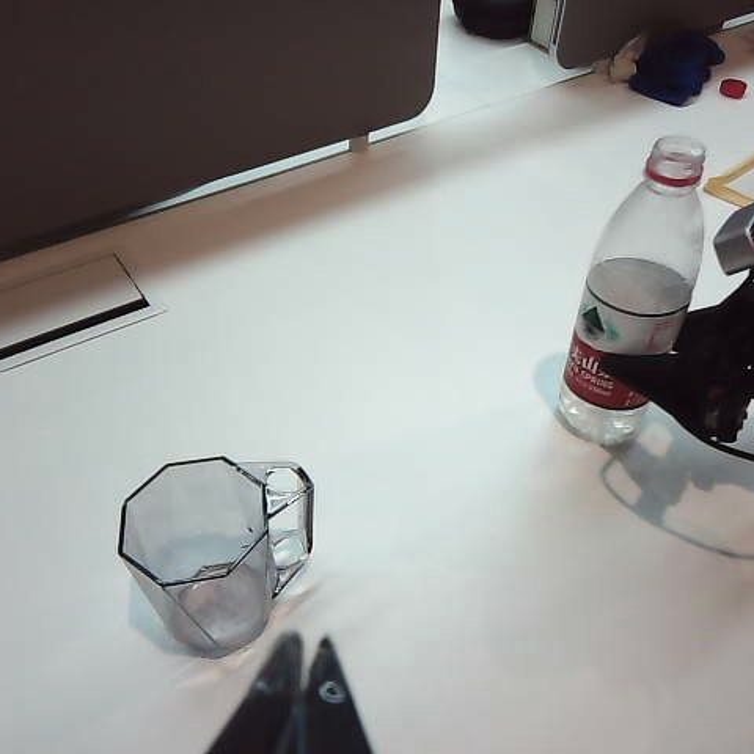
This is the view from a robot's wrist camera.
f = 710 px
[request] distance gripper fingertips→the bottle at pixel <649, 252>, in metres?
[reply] About 0.387 metres straight-line.
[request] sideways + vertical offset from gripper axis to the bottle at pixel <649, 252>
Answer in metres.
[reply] It's 0.167 metres to the right and 0.060 metres down.
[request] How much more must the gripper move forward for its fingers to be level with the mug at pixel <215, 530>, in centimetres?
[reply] About 28.8 centimetres along the axis.
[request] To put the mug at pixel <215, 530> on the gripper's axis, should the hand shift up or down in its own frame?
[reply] In the gripper's frame, pointing straight at the mug at pixel <215, 530> requires the gripper to move down.
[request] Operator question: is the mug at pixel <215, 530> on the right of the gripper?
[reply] Nope
